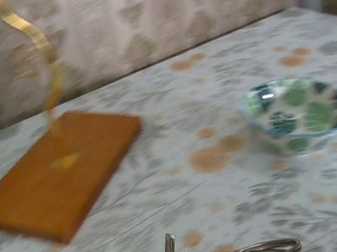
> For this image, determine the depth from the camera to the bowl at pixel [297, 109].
19.0 inches
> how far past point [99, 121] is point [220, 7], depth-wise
9.4 inches
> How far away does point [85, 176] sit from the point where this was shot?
16.9 inches
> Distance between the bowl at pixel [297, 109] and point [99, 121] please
10.1 inches
